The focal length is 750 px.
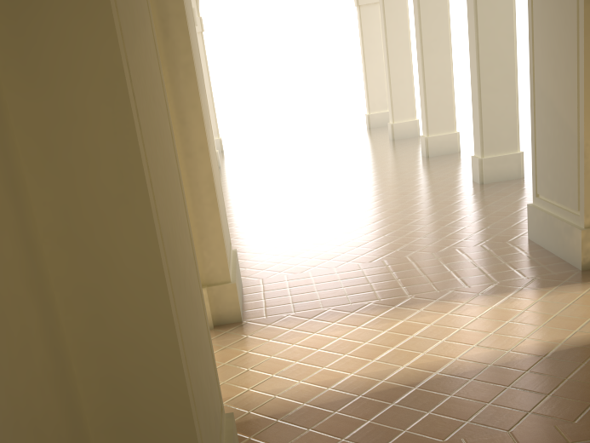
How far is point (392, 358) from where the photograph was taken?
6.22 meters

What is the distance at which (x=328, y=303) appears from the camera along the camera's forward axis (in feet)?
25.8

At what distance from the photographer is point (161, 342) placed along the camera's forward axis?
300cm

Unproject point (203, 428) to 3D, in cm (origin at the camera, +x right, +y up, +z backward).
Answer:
(-42, -95, -335)

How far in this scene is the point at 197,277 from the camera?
430 cm

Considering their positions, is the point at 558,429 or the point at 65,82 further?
the point at 558,429

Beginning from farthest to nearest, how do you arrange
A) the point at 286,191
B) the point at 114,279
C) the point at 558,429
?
the point at 286,191 > the point at 558,429 > the point at 114,279

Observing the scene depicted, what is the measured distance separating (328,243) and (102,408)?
752 cm

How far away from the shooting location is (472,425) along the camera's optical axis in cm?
494

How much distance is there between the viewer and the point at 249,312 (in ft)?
26.0

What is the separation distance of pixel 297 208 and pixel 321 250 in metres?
3.16

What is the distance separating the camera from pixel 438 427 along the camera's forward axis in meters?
4.97

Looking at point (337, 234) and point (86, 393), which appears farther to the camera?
point (337, 234)

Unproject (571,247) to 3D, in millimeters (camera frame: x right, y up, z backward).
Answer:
(2873, -288, -8003)

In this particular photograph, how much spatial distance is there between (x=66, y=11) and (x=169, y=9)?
451 cm

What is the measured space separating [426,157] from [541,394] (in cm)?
1181

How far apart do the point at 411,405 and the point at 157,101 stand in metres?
2.94

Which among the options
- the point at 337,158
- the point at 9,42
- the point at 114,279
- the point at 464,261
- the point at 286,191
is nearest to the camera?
the point at 9,42

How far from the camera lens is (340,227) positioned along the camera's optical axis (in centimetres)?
1131

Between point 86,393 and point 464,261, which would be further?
point 464,261

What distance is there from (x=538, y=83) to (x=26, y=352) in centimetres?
735

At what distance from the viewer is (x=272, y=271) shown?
30.9 feet

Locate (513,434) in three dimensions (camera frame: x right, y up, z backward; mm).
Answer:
(1411, -1369, -4750)
